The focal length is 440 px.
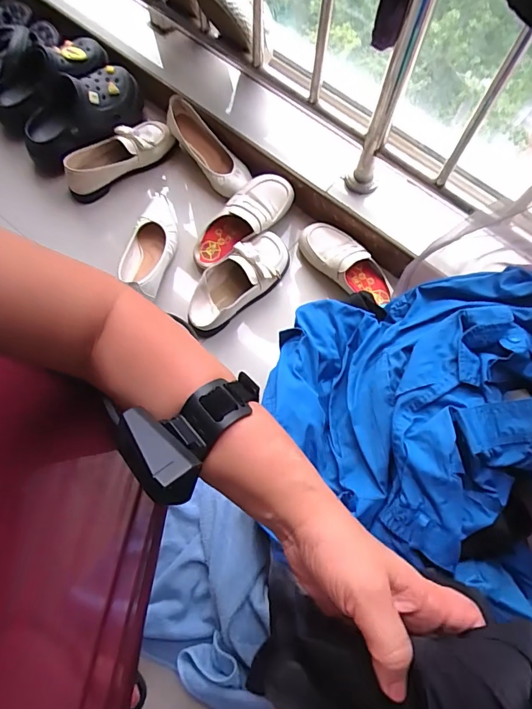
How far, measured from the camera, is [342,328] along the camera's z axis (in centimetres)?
65.9

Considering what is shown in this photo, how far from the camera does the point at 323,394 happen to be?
636 millimetres

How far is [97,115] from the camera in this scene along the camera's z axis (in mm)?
915

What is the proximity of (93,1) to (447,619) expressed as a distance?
138.2 centimetres

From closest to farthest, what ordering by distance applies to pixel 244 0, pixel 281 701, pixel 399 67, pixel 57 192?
1. pixel 281 701
2. pixel 399 67
3. pixel 244 0
4. pixel 57 192

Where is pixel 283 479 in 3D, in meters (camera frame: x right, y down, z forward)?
(0.012, 0.082, 0.289)

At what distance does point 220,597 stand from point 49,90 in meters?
1.041

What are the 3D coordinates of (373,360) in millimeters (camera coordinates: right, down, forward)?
(149, 8, 611)

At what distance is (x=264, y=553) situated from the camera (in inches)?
25.95

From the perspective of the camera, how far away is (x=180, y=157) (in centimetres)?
96.1

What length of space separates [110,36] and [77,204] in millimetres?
503

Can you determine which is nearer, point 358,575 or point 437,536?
point 358,575

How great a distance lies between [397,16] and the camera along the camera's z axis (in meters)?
0.586

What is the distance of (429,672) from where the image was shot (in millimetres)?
235

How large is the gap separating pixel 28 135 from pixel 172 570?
86.6 centimetres

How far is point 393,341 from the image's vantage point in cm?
60.3

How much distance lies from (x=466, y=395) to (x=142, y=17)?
1.082 metres

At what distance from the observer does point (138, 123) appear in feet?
3.048

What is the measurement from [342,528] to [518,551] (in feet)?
1.342

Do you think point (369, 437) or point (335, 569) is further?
point (369, 437)

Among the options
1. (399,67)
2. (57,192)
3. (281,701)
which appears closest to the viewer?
(281,701)

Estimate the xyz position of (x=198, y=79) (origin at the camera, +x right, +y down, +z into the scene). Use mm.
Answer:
(-167, -679, 1090)

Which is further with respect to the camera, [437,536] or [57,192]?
[57,192]
